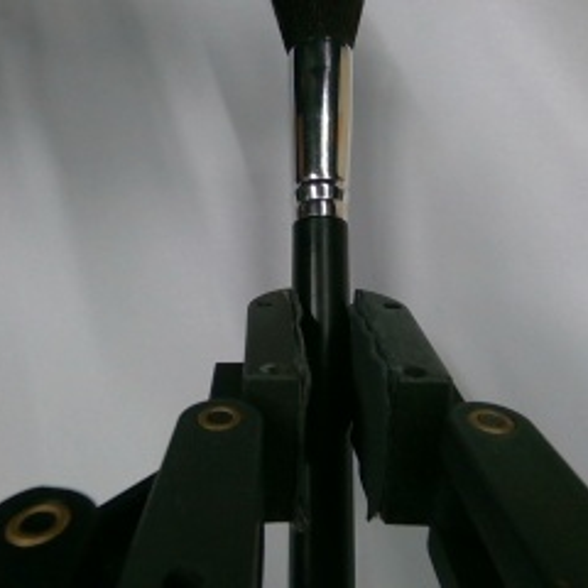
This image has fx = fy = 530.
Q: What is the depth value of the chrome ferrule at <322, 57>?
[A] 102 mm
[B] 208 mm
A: A
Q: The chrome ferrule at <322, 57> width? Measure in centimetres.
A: 1.0 cm
